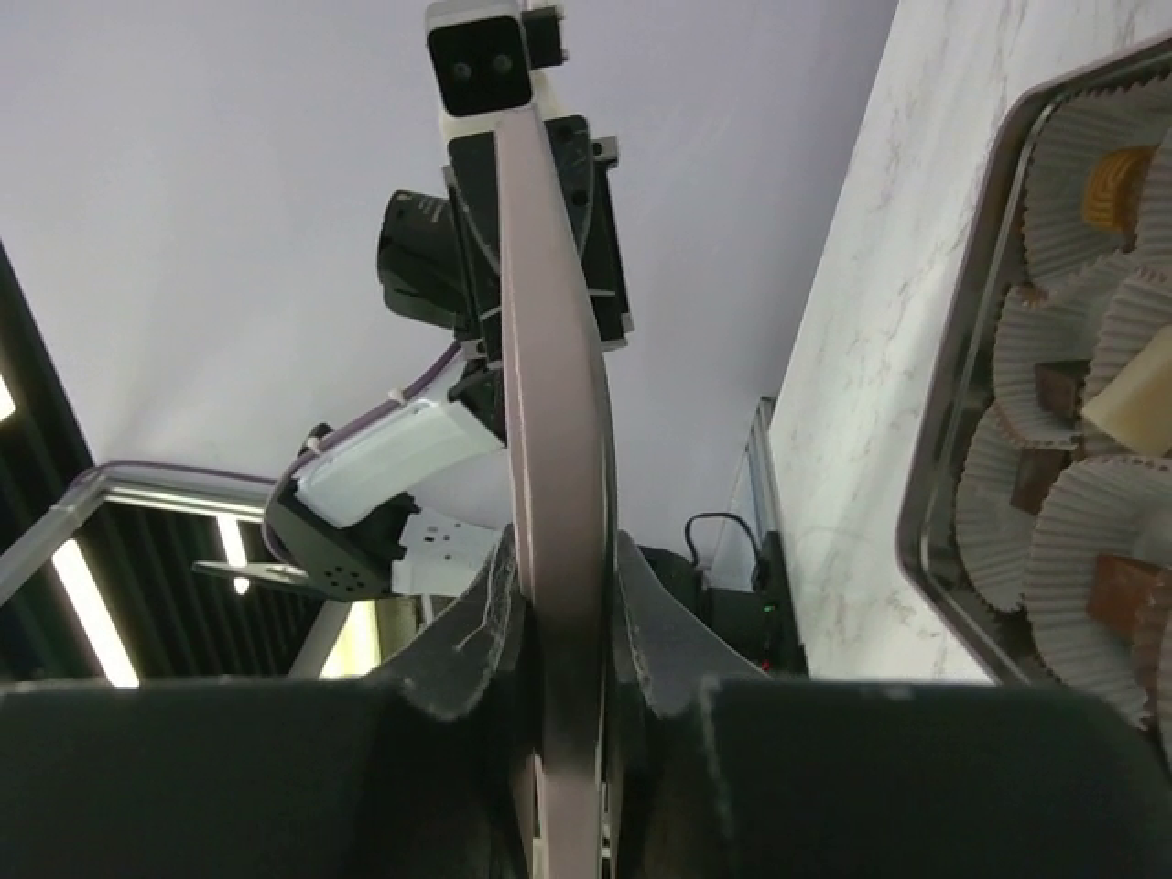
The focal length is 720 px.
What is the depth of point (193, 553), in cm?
338.4
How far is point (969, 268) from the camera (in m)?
0.271
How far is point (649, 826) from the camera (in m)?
0.061
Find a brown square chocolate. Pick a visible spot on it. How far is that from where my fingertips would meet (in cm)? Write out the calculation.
Where the fingertips would meet: pixel (573, 541), depth ≈ 14.9 cm
Brown square chocolate: pixel (1125, 581), depth ≈ 21.0 cm
Forward = object depth - fingertip depth = 21.0 - 14.9 = 6.1 cm
Right of the fingertips ≈ 16.3 cm
Down from the fingertips ≈ 2.1 cm
Distance = sqrt(forward^2 + right^2 + down^2) = sqrt(6.1^2 + 16.3^2 + 2.1^2) = 17.5 cm
